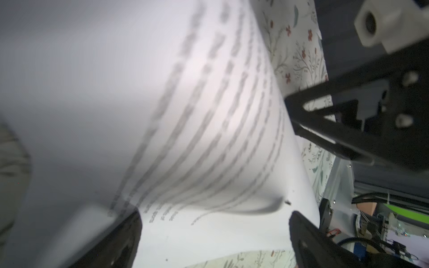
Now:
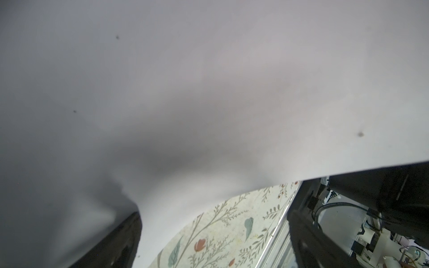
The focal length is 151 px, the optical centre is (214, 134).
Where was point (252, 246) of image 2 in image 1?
out of view
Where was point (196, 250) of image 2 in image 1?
out of view
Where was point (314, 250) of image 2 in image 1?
on the gripper
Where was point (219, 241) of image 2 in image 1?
out of view
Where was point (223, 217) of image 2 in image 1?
out of view
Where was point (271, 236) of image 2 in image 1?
out of view
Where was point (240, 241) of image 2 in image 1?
out of view
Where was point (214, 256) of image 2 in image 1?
out of view
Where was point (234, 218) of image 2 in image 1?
out of view
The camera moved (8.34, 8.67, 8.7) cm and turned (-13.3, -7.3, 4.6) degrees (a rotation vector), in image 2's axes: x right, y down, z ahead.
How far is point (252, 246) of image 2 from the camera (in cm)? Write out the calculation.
Match in image 1: out of view, so can't triangulate
Estimated depth ≈ 17.5 cm
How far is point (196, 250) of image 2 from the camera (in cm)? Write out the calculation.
Match in image 1: out of view, so can't triangulate
Estimated depth ≈ 12.9 cm
